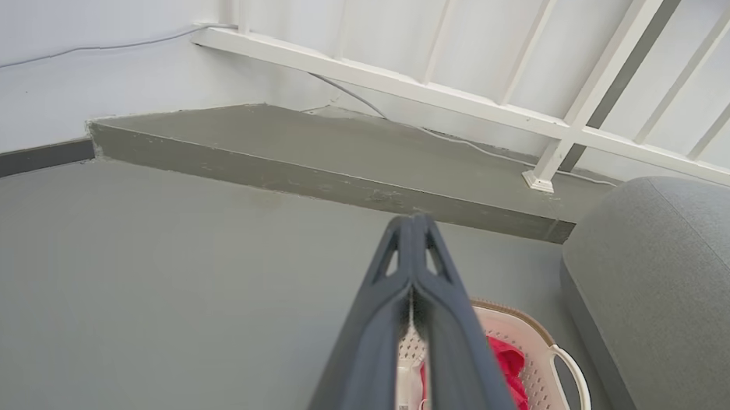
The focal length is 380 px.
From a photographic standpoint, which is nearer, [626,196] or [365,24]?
[626,196]

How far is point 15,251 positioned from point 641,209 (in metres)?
0.96

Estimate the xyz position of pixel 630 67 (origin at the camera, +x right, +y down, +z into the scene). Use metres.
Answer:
(0.730, -0.382, 0.968)

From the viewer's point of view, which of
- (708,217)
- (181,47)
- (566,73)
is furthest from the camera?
(566,73)

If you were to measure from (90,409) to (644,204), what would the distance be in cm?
81.6

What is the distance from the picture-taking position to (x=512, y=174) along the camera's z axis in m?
1.01

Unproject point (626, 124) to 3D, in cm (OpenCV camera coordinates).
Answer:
(79.6, -24.8, 107.7)

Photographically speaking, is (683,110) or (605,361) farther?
(683,110)

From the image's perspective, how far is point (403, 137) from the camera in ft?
3.36

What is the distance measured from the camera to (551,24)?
96.9cm

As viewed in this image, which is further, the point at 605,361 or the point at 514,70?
the point at 514,70

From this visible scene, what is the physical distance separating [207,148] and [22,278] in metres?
0.35

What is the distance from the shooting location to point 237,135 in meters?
0.82

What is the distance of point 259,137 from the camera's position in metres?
0.84

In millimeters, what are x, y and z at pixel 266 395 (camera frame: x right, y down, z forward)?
(-130, 252, 506)

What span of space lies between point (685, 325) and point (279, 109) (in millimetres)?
913

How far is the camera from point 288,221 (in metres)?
0.77

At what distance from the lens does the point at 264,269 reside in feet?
2.18

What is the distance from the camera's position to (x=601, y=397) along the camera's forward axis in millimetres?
593

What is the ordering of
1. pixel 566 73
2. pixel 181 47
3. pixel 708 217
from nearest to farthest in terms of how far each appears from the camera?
pixel 708 217 → pixel 181 47 → pixel 566 73

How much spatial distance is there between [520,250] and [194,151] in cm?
74.2

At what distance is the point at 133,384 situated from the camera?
0.48m

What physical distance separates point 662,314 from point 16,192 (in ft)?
3.38
